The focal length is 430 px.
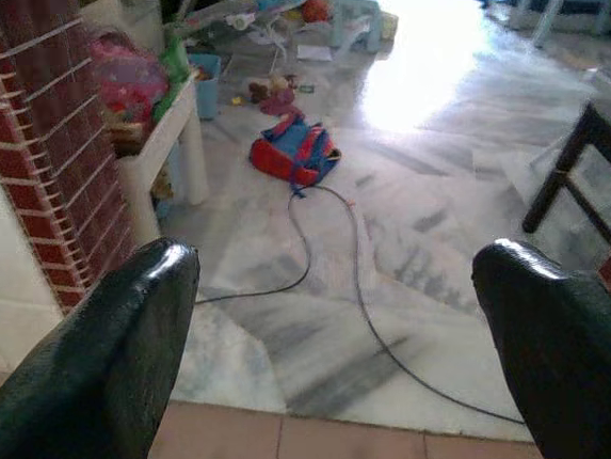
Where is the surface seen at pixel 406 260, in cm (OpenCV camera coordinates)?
(25.7, 8.0, 109.8)

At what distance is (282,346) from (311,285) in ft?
0.575

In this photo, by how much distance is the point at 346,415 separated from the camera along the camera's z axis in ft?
2.649

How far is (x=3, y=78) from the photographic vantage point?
0.411m

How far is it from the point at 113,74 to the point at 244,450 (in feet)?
2.310

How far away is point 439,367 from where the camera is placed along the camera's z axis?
2.902 feet

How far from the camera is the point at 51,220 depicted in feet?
1.696

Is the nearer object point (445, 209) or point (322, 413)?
point (322, 413)

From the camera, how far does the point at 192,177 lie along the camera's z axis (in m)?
1.141

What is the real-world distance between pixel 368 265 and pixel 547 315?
1013 mm

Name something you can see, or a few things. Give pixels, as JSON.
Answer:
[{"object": "black cable", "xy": [309, 256]}]

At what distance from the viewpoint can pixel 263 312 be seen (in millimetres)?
954

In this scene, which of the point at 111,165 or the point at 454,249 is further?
the point at 454,249

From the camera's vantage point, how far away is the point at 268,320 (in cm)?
93.9

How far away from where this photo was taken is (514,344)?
0.084 meters

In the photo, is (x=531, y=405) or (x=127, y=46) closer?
(x=531, y=405)

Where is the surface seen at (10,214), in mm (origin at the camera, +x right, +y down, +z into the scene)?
(-362, -19, 527)

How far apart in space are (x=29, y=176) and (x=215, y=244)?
628 millimetres
